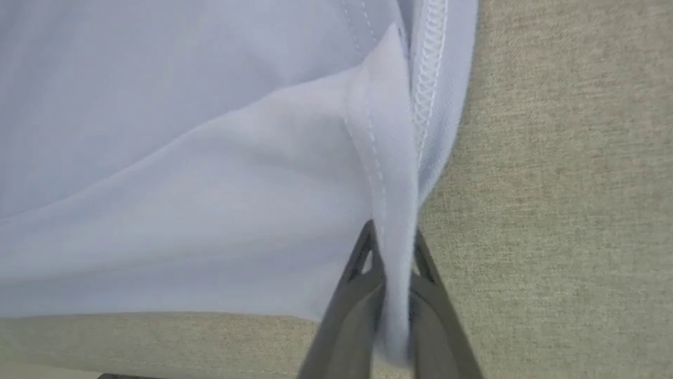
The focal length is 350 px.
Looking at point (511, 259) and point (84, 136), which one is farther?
point (84, 136)

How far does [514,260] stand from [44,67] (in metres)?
0.244

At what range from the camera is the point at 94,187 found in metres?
0.176

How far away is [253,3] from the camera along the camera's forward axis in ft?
0.468

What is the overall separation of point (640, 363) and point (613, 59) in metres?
0.103

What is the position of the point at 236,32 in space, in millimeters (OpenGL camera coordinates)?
(-40, 63, -147)

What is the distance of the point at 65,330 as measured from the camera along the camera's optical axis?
0.220 metres

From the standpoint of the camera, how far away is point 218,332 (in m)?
0.174

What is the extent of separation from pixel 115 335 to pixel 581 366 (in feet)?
0.751

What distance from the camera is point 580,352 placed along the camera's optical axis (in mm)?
113

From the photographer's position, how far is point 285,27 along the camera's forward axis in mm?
138

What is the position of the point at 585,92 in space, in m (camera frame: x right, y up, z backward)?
(0.078, 0.030, -0.101)

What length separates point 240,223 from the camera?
0.146m

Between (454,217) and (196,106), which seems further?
(196,106)

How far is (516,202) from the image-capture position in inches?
4.39

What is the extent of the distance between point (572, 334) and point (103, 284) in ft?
0.688

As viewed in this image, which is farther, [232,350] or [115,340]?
[115,340]

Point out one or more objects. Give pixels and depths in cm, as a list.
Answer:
- garment (173,121): 16.3 cm
